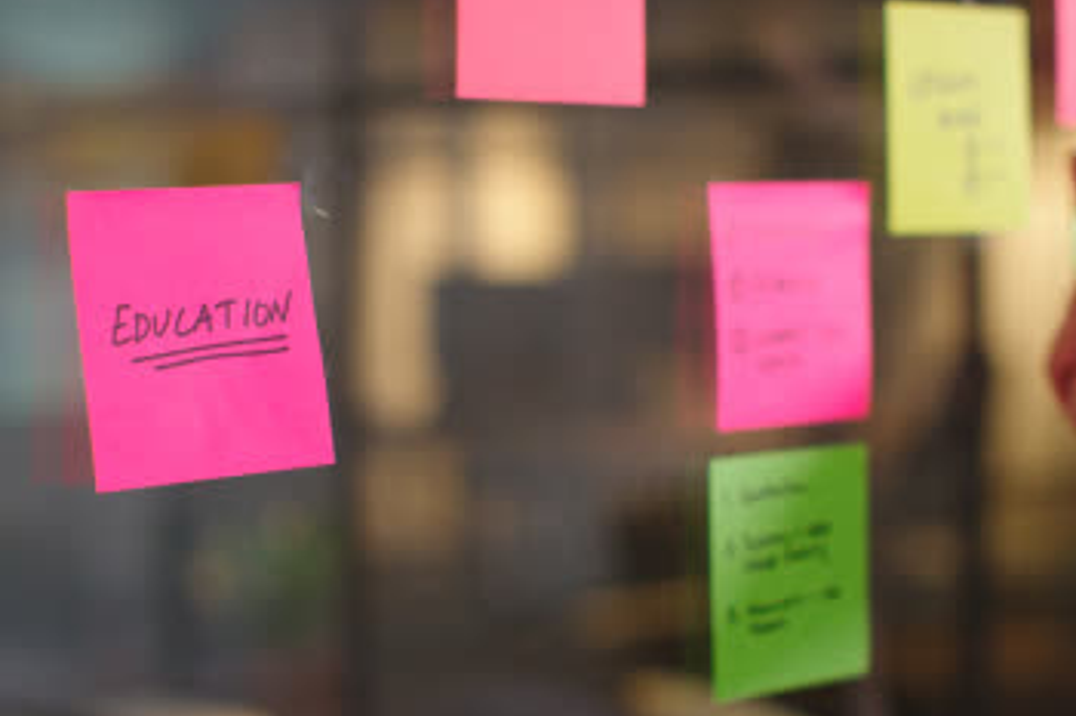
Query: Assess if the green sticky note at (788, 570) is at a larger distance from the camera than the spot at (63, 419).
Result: yep
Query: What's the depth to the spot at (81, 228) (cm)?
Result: Looks like 37.5 cm.
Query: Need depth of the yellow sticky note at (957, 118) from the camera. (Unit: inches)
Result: 19.1 in or so.
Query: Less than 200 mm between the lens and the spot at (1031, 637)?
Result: nope
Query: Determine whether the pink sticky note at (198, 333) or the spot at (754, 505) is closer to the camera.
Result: The pink sticky note at (198, 333) is closer to the camera.
